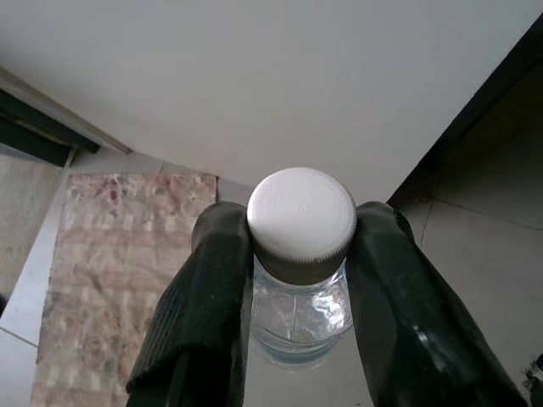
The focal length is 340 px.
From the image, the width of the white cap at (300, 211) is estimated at 1 in.
